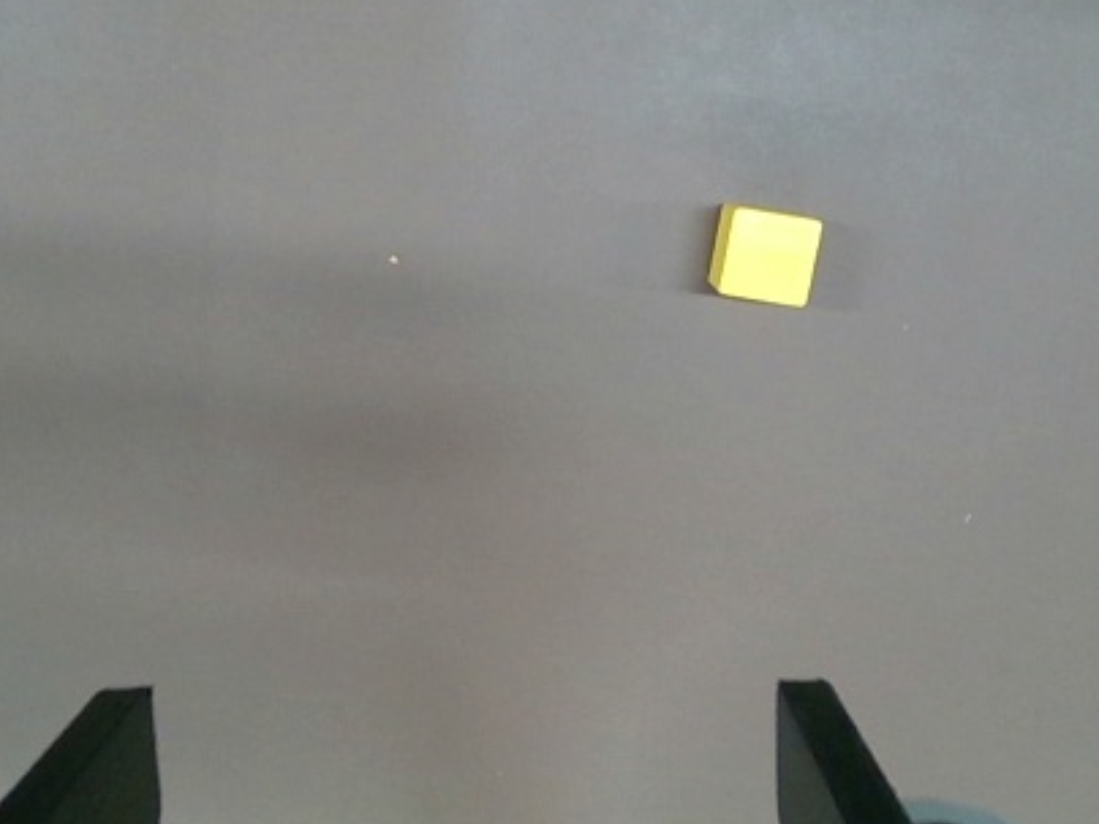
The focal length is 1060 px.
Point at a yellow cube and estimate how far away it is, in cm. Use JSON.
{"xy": [768, 248], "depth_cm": 58.8}
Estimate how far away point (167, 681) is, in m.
0.70
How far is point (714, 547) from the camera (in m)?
0.67
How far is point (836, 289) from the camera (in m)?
0.64
